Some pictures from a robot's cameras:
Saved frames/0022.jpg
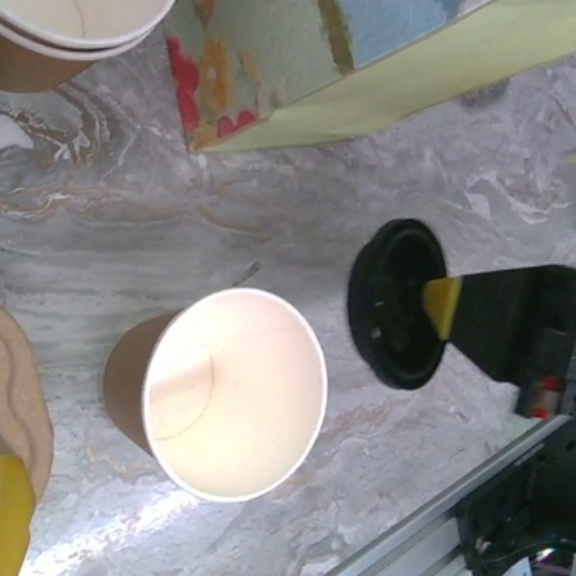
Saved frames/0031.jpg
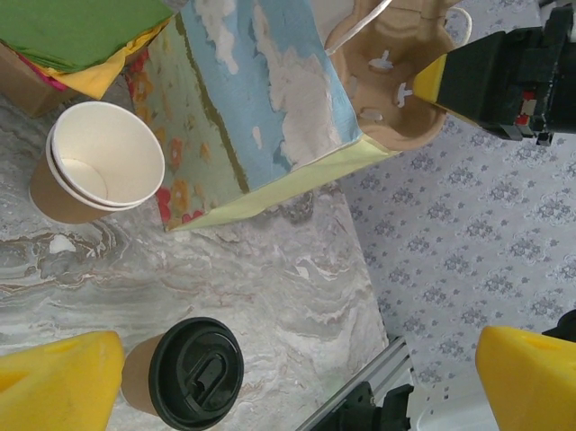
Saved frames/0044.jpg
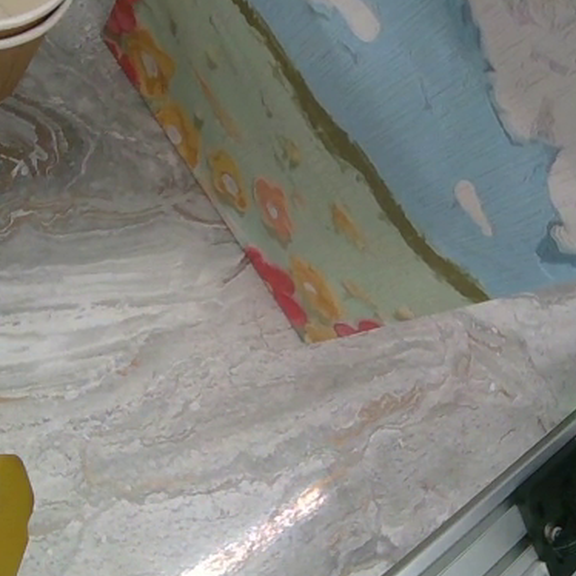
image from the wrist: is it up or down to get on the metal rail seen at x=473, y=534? Down.
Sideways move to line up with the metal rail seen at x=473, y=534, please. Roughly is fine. 96 mm to the right.
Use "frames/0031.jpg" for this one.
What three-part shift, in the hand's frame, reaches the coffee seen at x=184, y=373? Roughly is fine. 86 mm to the left, 156 mm down, 123 mm forward.
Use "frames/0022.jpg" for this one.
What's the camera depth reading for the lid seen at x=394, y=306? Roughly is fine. 315 mm.
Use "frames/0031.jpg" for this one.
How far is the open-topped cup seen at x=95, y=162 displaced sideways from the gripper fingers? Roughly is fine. 199 mm to the left.
